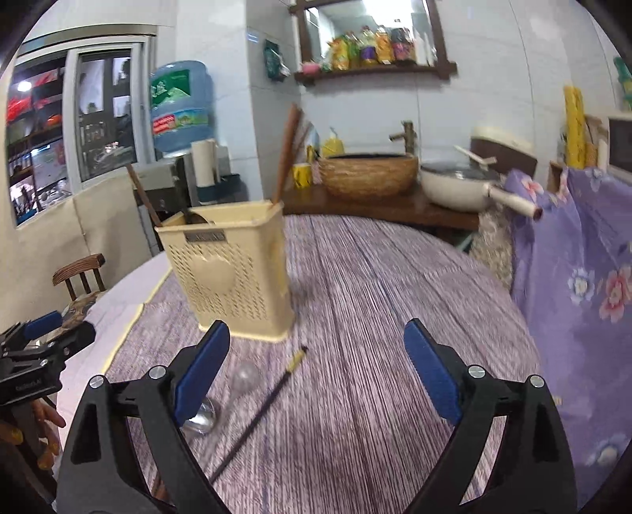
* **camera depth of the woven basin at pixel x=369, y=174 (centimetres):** 71.6
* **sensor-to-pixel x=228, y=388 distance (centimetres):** 21.7
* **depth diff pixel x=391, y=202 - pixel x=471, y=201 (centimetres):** 17.3
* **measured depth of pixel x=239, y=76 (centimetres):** 73.4
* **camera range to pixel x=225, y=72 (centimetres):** 74.2
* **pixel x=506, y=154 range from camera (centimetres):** 60.8
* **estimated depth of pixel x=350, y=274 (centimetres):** 39.3
